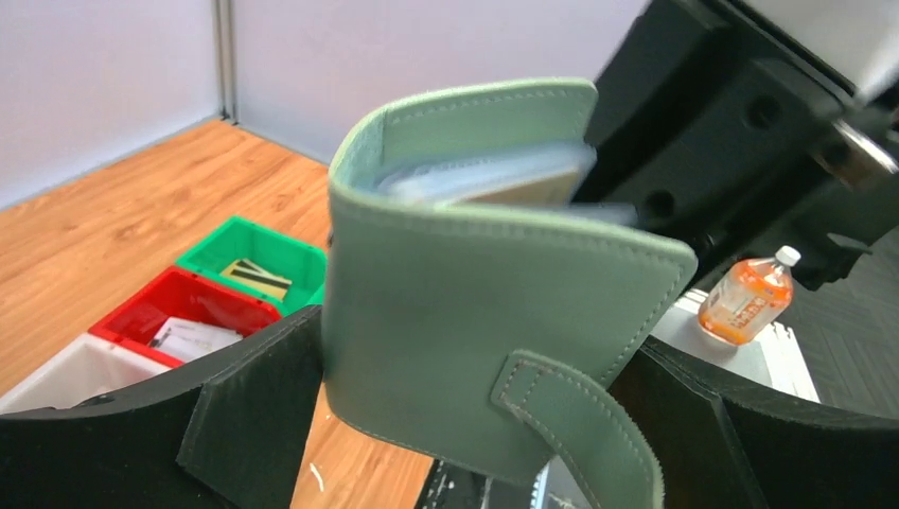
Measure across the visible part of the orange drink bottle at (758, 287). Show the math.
Real size ≈ 20.5 cm
Edge pixels: (711, 335), (796, 250)
Size in pixels = sqrt((796 - 711)^2 + (335 - 250)^2) = 120 px
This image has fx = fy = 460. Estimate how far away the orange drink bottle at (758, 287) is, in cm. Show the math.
Distance from the camera = focal length * real size / size in pixels = 460 * 20.5 / 120 = 78.6 cm
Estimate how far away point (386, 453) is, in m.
0.54
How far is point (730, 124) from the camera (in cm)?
11.4
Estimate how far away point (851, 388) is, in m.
2.25
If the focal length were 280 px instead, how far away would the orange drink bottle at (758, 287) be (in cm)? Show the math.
Distance from the camera = focal length * real size / size in pixels = 280 * 20.5 / 120 = 47.8 cm
